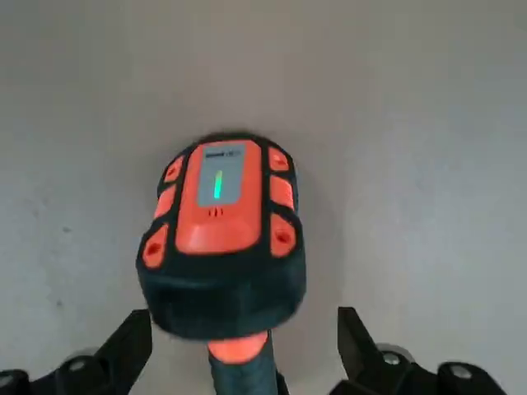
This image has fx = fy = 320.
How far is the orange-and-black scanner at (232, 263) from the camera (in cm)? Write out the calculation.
Real span ≈ 6.2 cm
Edges: (137, 263), (305, 263)
Span in the image = 305 − 137 = 168 px
Depth = focal length × real span / span in the image = 320 × 6.2 / 168 = 11.8 cm
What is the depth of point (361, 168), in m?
0.184
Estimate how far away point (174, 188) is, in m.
0.144
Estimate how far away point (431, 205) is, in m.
0.190
